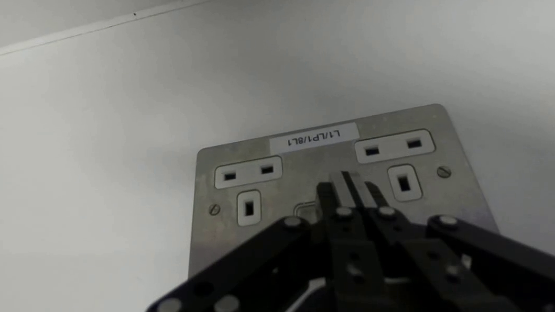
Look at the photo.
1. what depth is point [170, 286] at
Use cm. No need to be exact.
18 centimetres
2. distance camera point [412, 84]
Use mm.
213 millimetres
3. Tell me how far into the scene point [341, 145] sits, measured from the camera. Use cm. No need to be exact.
20 centimetres
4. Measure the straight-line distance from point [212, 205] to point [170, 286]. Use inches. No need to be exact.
2 inches
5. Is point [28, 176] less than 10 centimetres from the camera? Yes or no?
No
